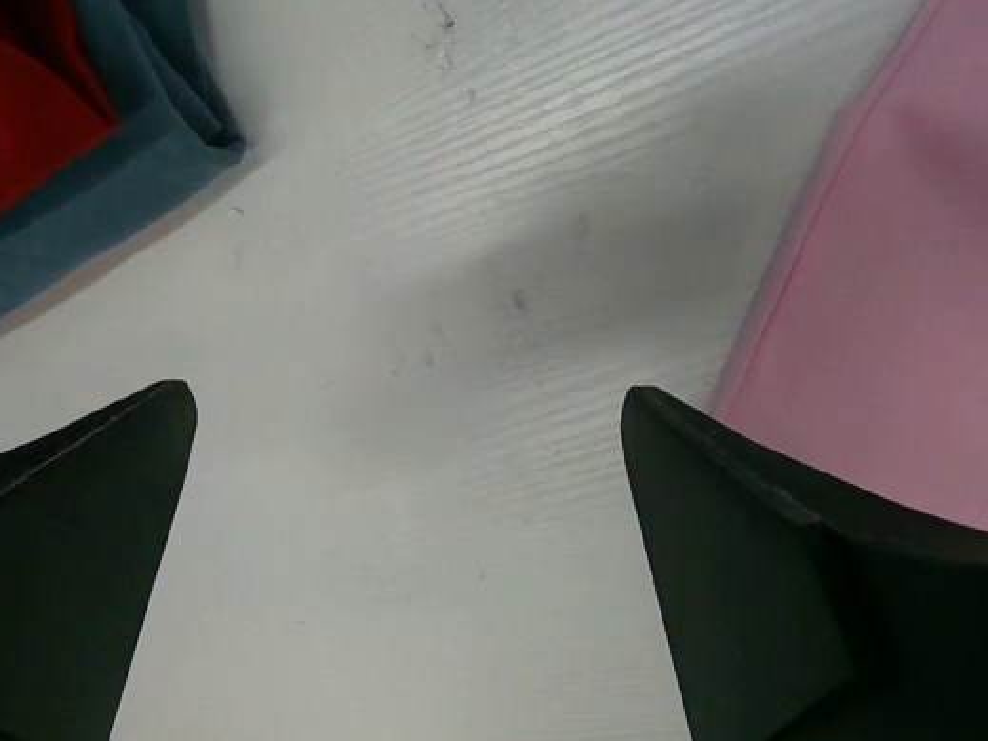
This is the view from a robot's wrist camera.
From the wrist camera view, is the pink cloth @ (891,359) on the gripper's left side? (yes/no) No
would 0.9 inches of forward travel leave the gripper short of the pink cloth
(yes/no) Yes
